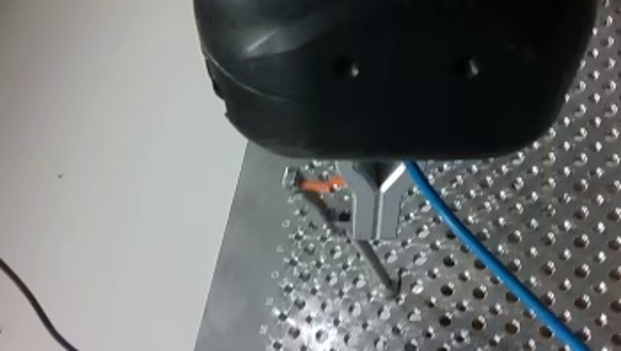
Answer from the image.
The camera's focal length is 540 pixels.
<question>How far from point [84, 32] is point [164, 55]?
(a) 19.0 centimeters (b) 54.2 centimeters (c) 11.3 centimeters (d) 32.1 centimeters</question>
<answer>d</answer>
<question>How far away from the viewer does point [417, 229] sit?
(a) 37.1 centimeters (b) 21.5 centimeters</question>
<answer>a</answer>
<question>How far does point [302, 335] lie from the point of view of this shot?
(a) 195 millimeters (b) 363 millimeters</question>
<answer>b</answer>
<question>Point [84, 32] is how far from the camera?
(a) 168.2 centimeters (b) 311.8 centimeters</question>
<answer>a</answer>
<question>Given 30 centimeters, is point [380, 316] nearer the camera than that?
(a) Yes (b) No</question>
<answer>b</answer>
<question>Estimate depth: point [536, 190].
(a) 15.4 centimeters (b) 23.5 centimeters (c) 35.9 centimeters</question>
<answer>c</answer>
